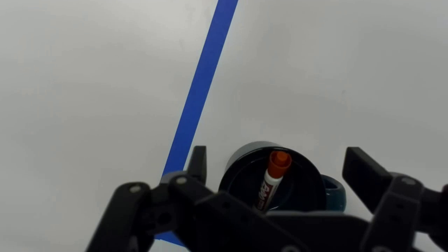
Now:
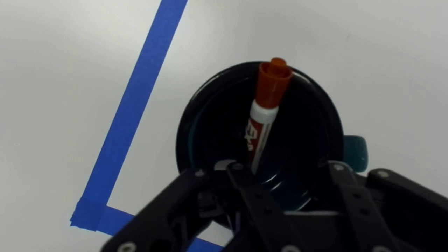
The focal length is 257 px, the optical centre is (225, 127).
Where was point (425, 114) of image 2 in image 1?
[402, 152]
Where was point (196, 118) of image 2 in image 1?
[229, 185]
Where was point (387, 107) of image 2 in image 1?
[372, 148]
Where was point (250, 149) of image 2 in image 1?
[264, 195]
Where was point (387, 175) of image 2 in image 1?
on the gripper
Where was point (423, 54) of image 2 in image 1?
[403, 105]
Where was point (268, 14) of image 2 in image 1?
[277, 79]
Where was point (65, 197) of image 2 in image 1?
hidden
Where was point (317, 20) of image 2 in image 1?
[317, 81]
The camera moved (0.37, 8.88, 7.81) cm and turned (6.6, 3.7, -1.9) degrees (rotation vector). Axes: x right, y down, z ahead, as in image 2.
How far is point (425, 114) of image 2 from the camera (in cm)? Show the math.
In image 1: (402, 152)
Lens distortion: small
With the camera's turn undone = (402, 152) rotated by (-6.6, -3.7, 1.9) degrees = (380, 186)
Parallax in y = 186 - 114 = 72 px
Pixels from centre = 186 - 127 = 59 px
Depth = (focal length × move down - pixels from centre × move ahead) / parallax = (257 × 8.88 - 59 × 7.81) / 72 = (2282.16 - 460.79) / 72 = 1821.37 / 72 = 25.3 cm
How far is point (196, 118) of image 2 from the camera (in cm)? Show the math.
In image 1: (229, 185)
Lens distortion: small
With the camera's turn undone = (229, 185) rotated by (-6.6, -3.7, 1.9) degrees = (210, 217)
Parallax in y = 217 - 118 = 99 px
Pixels from centre = 217 - 127 = 90 px
Depth = (focal length × move down - pixels from centre × move ahead) / parallax = (257 × 8.88 - 90 × 7.81) / 99 = (2282.16 - 702.9) / 99 = 1579.26 / 99 = 16.0 cm
